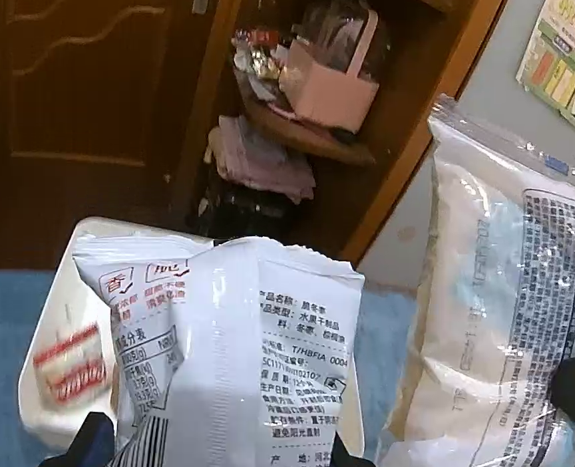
pixel (291, 12) compared to pixel (433, 72), nearer - Pixel (433, 72)
pixel (246, 104) z distance from camera - 948 mm
relative depth pixel (136, 48) wrt pixel (488, 81) - 419 mm
depth of pixel (152, 60) - 1236 mm
pixel (211, 154) distance from lens - 1338 mm
point-to-point distance pixel (291, 12)–pixel (433, 72) - 622 mm
point-to-point distance pixel (246, 104)–pixel (211, 154) - 422 mm
pixel (488, 81) → pixel (136, 48) length - 1033 mm
